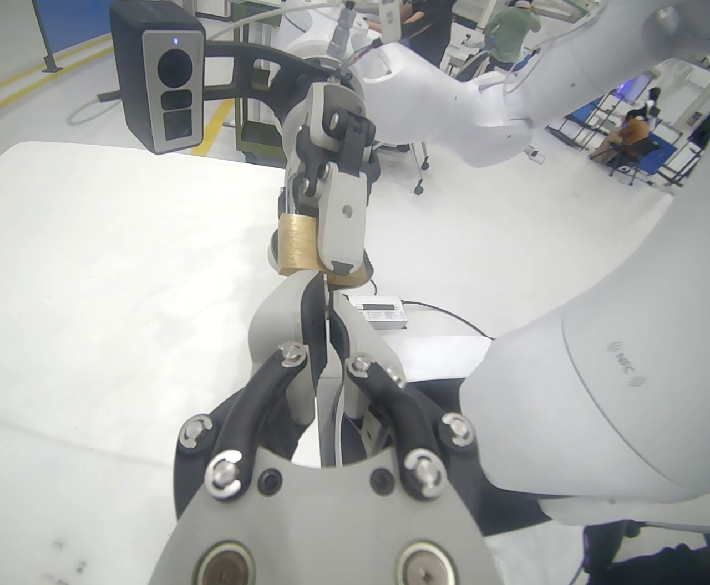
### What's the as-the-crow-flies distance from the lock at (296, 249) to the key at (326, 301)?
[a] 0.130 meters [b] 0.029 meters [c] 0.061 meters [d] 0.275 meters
b

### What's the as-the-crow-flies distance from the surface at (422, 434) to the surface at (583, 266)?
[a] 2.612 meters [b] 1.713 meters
a

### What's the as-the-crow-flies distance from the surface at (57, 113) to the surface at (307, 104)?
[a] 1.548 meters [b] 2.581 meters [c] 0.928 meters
b

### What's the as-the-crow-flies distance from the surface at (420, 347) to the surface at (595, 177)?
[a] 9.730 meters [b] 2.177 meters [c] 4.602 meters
c

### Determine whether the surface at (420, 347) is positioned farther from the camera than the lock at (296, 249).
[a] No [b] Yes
b

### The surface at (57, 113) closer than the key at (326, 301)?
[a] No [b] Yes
a

